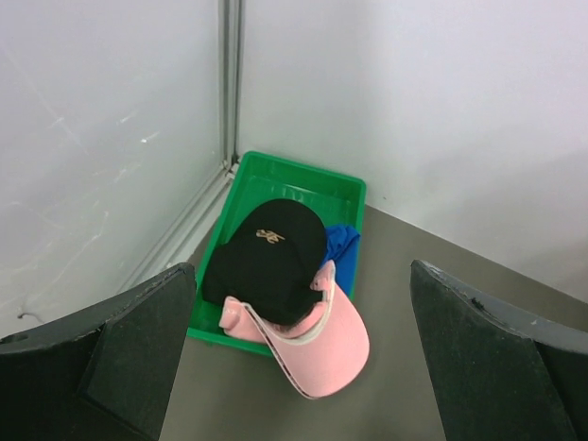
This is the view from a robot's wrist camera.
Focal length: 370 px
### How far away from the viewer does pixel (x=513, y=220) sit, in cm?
65.2 cm

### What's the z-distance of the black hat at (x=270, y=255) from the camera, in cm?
56.1 cm

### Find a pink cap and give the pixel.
(x=322, y=335)

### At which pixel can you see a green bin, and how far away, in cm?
(x=303, y=182), 75.8 cm

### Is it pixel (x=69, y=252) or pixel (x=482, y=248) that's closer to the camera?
pixel (x=69, y=252)

